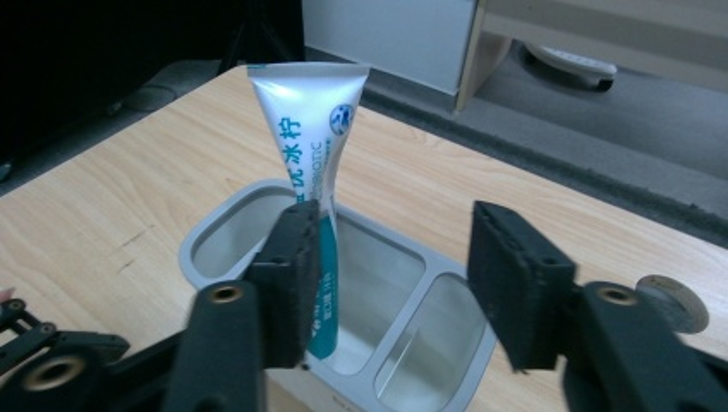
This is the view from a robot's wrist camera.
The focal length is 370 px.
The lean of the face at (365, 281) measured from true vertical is 6°.
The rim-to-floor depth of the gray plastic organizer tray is 114 millimeters.
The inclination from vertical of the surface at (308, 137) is 29°.
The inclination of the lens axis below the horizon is 48°.
